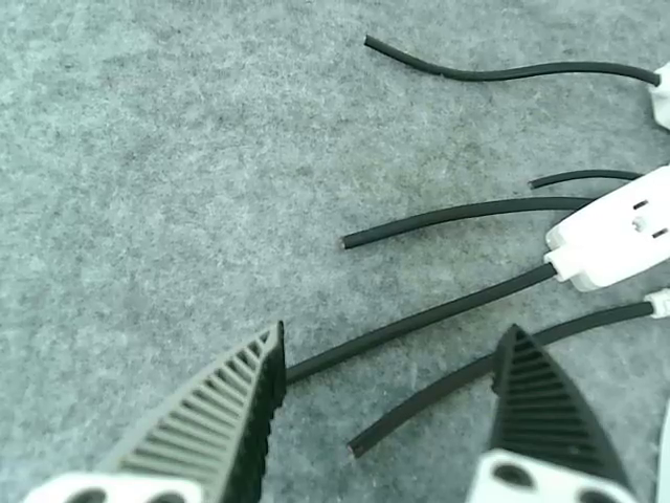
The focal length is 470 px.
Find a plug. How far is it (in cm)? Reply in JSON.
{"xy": [618, 236], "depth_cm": 17.4}
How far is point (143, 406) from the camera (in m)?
0.157
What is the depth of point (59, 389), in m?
0.154
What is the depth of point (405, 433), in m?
0.167
